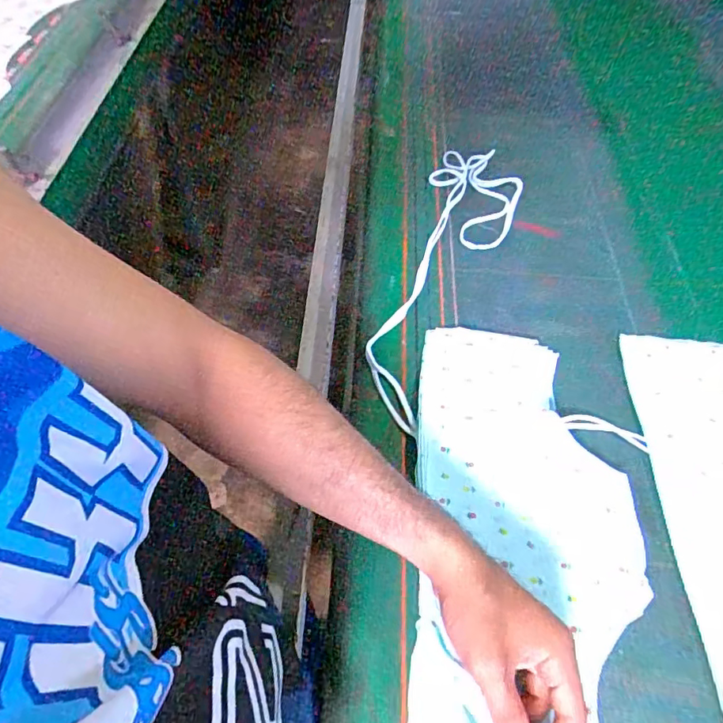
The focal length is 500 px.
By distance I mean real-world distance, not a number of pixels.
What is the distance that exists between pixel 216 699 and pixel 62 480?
0.150 m

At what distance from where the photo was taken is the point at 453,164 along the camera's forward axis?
0.768 meters

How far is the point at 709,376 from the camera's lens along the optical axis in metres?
0.563

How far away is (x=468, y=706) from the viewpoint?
0.376 m

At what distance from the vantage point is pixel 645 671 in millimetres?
417

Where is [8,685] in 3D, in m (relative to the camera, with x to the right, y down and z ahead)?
(-0.134, 0.123, 0.188)

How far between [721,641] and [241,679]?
41.8cm

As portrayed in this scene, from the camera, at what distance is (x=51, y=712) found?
0.198 metres

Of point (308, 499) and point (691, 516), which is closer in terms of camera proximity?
point (308, 499)

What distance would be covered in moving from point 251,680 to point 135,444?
153mm

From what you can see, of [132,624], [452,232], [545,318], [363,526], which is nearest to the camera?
[132,624]

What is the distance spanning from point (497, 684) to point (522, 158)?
710mm

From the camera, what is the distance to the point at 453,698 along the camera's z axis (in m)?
0.383

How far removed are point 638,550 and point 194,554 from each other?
392 millimetres

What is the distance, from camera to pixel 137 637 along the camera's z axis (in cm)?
24.5

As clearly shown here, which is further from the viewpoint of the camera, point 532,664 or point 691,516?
point 691,516

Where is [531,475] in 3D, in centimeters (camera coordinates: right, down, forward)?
(16.7, 11.1, 48.6)

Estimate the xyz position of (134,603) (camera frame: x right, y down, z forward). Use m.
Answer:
(-0.117, 0.125, 0.255)

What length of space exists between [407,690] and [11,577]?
1.069ft

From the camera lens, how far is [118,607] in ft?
0.806

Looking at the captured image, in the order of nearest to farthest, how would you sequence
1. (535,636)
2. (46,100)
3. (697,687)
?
(535,636)
(697,687)
(46,100)

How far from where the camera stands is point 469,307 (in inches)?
24.90
